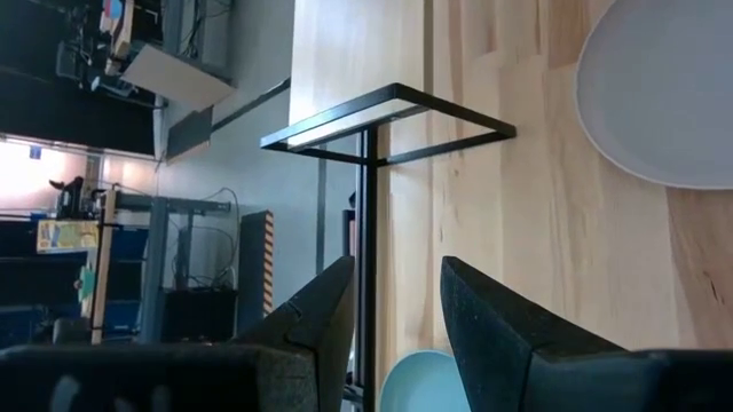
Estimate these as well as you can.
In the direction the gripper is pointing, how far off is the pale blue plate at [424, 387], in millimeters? Approximately 238 millimeters
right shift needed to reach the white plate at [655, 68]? Yep
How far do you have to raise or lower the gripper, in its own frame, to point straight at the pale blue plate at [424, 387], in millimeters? 287 millimeters down
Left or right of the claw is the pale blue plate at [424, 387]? Right
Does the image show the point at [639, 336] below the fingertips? Yep
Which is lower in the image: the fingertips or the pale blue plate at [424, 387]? The pale blue plate at [424, 387]
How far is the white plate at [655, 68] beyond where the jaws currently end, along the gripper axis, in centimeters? Approximately 21.8 centimeters
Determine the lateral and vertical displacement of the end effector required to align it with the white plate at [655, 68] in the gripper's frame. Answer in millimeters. 218 millimeters right and 61 millimeters up
